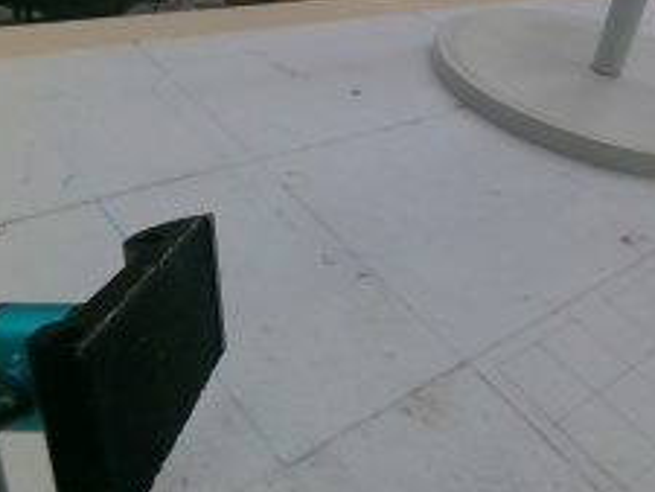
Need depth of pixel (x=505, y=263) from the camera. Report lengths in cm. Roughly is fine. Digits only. 23
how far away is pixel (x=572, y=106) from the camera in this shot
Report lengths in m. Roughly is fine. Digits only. 0.33
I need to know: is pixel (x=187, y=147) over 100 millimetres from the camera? Yes.
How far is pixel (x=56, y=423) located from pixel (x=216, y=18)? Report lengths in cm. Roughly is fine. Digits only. 38
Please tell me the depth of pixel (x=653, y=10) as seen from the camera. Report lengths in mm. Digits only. 580
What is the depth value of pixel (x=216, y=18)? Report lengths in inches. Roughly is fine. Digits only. 16
